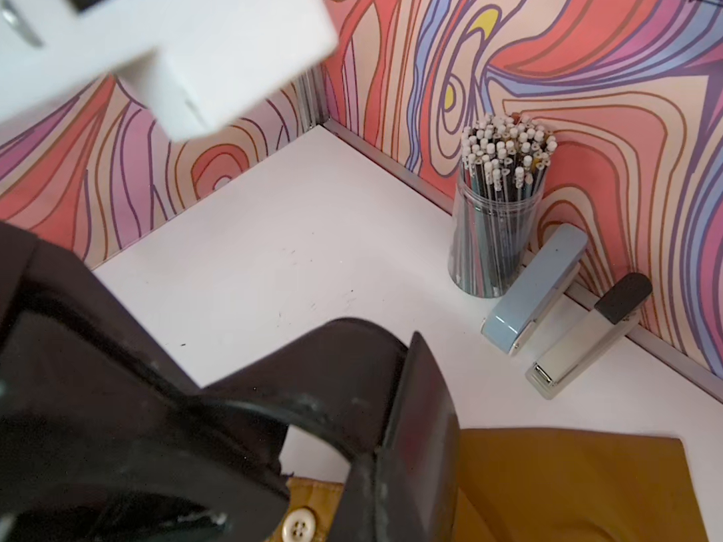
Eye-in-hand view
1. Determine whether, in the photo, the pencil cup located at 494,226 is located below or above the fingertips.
above
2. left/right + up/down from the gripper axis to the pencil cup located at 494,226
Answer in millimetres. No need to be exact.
right 109, down 115
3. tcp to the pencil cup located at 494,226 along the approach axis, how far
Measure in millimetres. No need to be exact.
336
